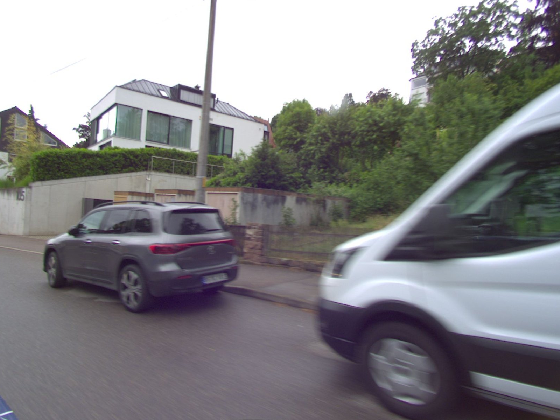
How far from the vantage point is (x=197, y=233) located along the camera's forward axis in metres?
5.12

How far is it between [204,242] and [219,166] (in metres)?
20.8

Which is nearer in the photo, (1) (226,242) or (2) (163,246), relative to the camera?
(2) (163,246)

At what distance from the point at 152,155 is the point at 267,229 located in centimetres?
1598

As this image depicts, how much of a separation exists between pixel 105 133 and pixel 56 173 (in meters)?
35.1

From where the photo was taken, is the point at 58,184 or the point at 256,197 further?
the point at 58,184

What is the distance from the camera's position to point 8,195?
1902 centimetres

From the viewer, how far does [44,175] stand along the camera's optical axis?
18.7 m

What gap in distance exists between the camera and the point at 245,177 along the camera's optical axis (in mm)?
19823

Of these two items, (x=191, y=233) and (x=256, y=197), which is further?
(x=256, y=197)

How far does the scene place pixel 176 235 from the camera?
4981 mm

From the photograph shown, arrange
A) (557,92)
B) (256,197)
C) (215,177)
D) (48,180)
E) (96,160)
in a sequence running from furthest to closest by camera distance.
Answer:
(215,177) > (96,160) > (48,180) > (256,197) > (557,92)

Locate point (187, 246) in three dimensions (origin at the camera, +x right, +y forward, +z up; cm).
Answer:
(-137, 505, -53)

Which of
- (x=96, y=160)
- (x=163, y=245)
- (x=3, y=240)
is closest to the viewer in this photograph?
(x=163, y=245)

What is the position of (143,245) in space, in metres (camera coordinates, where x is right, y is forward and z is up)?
(-2.01, 5.01, -0.51)

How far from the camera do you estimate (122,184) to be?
2131 centimetres

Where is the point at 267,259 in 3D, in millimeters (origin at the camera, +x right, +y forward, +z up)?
(-329, 9092, -1253)

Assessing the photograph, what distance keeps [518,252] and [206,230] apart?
4.00 meters

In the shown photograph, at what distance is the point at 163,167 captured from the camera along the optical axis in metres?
22.8

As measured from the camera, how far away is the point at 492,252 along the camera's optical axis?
7.48ft

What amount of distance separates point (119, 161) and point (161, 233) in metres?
18.6

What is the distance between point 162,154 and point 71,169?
555 centimetres

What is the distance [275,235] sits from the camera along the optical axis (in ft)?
29.8
